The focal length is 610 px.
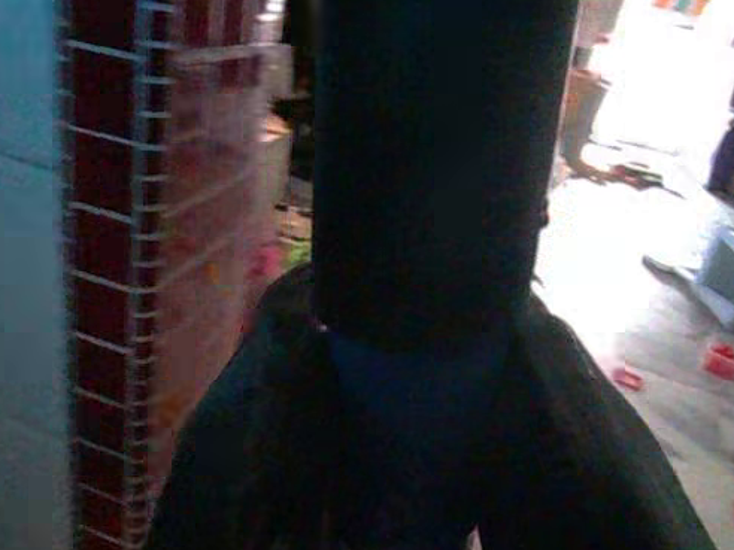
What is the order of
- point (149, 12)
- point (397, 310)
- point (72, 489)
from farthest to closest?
point (72, 489)
point (149, 12)
point (397, 310)

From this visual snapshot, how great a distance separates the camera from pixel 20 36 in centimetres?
34.1

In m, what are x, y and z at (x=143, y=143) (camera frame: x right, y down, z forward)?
(-0.128, -0.076, 0.340)

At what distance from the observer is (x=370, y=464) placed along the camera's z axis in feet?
0.239

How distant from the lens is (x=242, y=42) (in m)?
0.373

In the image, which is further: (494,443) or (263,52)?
(263,52)

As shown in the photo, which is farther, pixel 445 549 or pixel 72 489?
pixel 72 489

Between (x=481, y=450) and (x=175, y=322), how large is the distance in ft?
1.218

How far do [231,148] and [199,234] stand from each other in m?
0.064

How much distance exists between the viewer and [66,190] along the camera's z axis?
0.368 meters

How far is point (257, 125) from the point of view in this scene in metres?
0.439

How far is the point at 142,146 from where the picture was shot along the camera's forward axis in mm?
342

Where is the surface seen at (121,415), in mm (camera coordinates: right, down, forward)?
(-175, 100, 427)

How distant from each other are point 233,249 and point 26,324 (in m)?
0.162

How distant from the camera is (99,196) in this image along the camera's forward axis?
0.362m

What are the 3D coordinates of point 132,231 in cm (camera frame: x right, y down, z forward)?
(-14.5, -2.7, 36.7)

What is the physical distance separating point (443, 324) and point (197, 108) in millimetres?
327

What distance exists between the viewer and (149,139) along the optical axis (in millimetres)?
338

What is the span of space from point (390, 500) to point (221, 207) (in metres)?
0.376

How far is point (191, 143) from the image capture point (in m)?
0.363

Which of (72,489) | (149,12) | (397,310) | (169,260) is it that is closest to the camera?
(397,310)

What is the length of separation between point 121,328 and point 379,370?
36.8cm

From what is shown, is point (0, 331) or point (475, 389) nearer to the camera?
point (475, 389)
